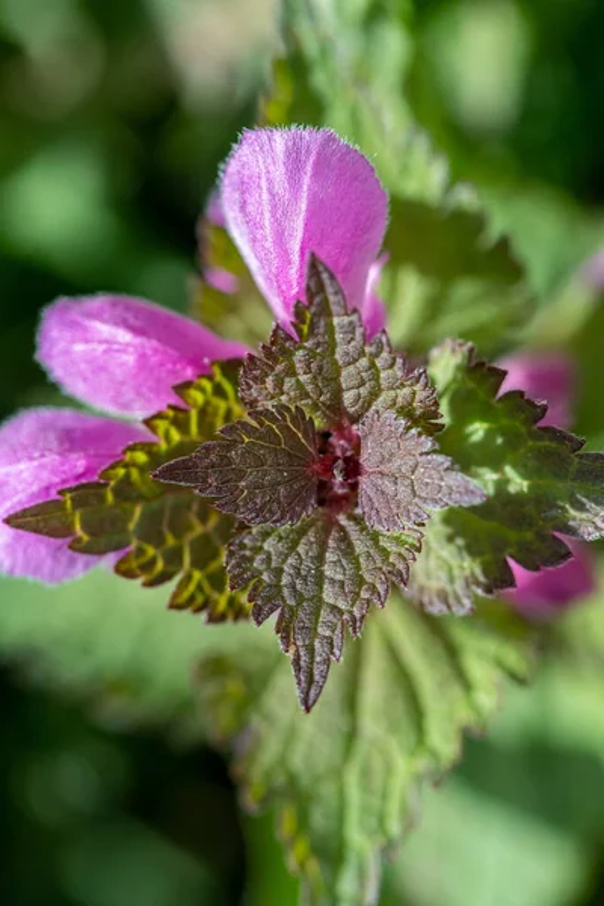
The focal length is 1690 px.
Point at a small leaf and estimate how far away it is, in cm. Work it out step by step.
Pixel: (360, 734)
Opposite edges: (251, 807), (508, 613)
Apparent span = √((508 − 251)² + (807 − 613)²) = 322 px
Real span ≈ 1.5 cm
Distance = focal length × real span / apparent span = 1690 × 1.5 / 322 = 7.9 cm
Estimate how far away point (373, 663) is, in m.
0.079
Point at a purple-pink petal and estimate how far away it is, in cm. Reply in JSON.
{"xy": [124, 352], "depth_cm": 6.9}
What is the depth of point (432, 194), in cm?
7.8
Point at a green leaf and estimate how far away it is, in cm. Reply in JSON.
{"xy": [156, 508], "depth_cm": 6.9}
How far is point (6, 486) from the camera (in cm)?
6.7
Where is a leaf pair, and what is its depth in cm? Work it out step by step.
Pixel: (325, 479)
Opposite edges: (307, 708), (331, 274)
Apparent span = √((331 − 307)² + (708 − 274)²) = 435 px
Real span ≈ 1.7 cm
Distance = focal length × real span / apparent span = 1690 × 1.7 / 435 = 6.6 cm
